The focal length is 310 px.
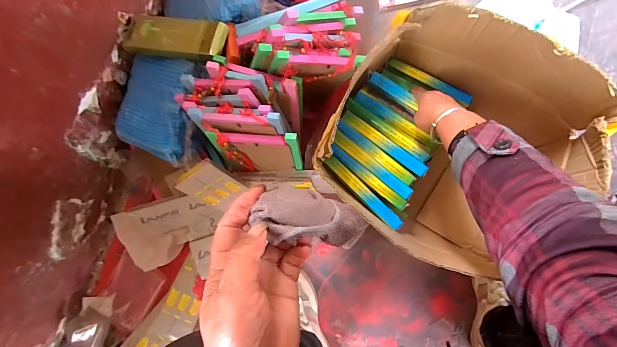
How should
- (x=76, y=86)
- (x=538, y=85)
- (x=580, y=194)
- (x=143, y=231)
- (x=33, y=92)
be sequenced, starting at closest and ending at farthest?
1. (x=580, y=194)
2. (x=538, y=85)
3. (x=33, y=92)
4. (x=76, y=86)
5. (x=143, y=231)

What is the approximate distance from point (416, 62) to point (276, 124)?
324 millimetres

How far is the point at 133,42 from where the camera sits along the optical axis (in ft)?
2.091

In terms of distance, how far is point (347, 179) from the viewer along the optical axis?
0.550 meters

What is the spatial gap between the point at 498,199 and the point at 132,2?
76.3 cm

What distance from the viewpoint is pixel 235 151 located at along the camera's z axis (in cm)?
56.9

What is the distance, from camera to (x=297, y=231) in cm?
23.2

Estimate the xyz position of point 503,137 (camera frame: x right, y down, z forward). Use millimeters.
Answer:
(221, -40, 333)

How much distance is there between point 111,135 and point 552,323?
830 millimetres

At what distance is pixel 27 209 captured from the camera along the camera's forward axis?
1.999 feet

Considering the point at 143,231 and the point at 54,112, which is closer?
the point at 54,112

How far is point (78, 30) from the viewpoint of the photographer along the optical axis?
58.1cm

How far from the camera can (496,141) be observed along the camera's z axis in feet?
1.098

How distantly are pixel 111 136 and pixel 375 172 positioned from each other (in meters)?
0.599

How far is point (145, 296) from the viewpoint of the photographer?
2.434ft

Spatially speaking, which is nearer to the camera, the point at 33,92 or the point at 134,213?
the point at 33,92

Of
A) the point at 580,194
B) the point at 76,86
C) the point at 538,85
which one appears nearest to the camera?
the point at 580,194

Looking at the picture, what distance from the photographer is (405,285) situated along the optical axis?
665 mm

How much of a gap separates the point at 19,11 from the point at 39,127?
0.616ft

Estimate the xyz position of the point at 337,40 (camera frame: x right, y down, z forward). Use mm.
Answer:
(51, -220, 515)

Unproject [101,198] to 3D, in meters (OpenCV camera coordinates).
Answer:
(-0.483, 0.060, 0.754)

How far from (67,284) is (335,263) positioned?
62.9 centimetres

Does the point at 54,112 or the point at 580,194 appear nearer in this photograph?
the point at 580,194
